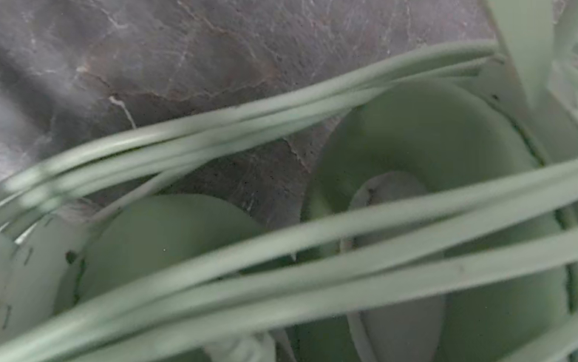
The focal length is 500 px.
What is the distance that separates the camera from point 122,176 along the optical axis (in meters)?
0.15

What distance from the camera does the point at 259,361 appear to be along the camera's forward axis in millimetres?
81

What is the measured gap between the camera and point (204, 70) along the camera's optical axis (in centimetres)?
16.3

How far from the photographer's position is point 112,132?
15.8cm

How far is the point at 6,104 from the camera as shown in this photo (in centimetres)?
14.2

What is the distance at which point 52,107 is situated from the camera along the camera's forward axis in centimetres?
14.8

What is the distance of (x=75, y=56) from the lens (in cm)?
14.5

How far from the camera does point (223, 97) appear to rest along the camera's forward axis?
0.17 m

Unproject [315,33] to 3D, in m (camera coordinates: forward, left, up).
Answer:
(0.176, -0.010, 0.051)

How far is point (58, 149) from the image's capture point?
0.15m
